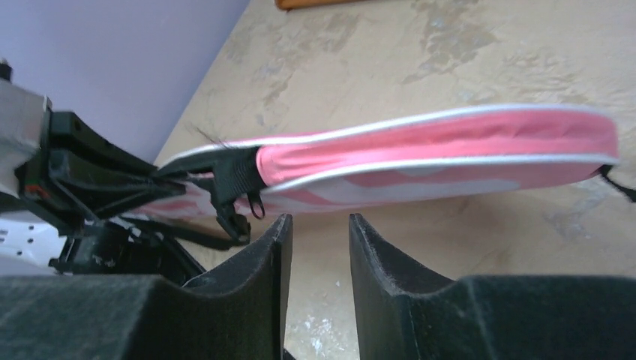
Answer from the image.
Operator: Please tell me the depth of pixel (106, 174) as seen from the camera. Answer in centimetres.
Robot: 26cm
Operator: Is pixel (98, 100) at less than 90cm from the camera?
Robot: yes
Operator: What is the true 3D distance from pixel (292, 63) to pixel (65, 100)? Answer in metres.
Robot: 0.46m
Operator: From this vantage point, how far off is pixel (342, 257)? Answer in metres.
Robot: 0.38m
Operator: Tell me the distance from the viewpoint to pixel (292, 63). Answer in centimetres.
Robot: 58cm
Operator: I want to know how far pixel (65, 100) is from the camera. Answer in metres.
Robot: 0.63m
